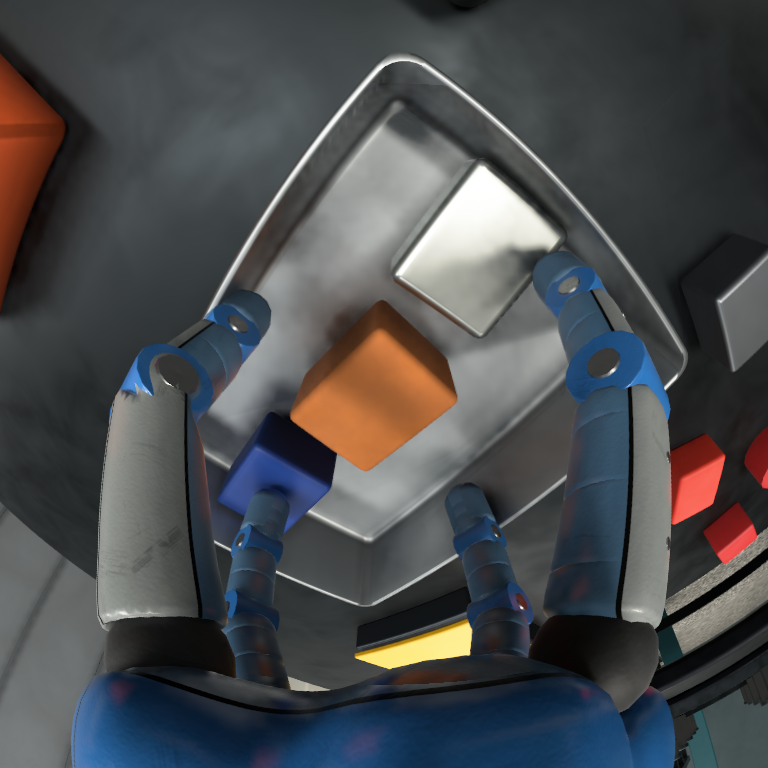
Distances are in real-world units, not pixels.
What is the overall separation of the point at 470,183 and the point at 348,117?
0.144 feet

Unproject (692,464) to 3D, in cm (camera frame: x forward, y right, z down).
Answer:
(17.5, 18.6, 4.9)

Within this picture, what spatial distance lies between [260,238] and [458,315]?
69mm

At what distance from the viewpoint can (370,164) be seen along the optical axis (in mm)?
122

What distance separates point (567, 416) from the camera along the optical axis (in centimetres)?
15.1

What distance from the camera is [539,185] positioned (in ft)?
0.310

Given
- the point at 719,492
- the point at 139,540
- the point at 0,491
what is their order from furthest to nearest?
the point at 0,491 > the point at 719,492 > the point at 139,540

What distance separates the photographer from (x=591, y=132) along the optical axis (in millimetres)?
112

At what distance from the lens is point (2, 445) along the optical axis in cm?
21.0

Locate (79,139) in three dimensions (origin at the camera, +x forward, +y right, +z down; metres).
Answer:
(0.109, -0.139, -0.111)

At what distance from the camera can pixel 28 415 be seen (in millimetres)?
191

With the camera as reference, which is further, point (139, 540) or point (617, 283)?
point (617, 283)

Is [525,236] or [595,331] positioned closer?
[595,331]

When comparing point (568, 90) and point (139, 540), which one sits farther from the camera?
point (568, 90)

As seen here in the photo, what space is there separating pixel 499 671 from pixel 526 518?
0.719 ft

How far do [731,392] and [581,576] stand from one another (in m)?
0.234

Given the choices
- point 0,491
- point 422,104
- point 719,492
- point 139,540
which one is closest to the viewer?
point 139,540

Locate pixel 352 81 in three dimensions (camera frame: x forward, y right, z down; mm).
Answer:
(108, -11, -109)

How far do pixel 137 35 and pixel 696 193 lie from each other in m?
0.255

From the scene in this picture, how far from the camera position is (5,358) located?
167 millimetres

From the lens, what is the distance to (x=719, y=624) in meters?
2.924

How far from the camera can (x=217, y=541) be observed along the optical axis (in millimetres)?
161

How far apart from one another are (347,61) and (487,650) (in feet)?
0.656
